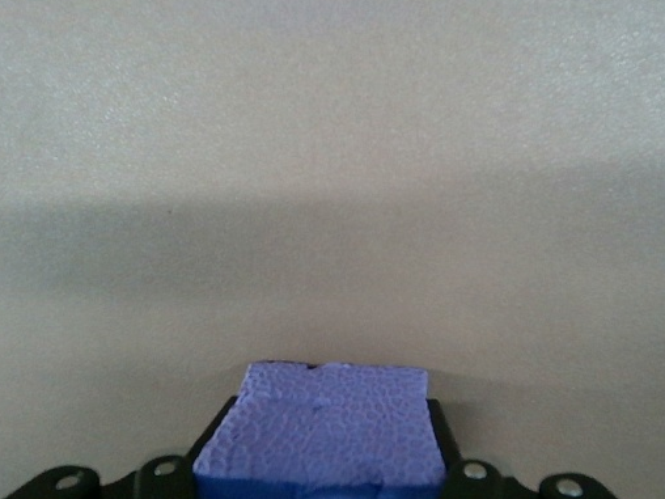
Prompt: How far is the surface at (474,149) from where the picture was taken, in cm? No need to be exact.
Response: 14

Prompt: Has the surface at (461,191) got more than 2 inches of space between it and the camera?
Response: yes

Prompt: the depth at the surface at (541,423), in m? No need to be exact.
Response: 0.16

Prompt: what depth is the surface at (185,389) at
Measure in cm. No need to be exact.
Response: 17

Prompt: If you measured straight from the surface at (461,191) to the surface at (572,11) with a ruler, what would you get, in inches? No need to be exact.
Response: 2

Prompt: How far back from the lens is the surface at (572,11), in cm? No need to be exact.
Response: 13

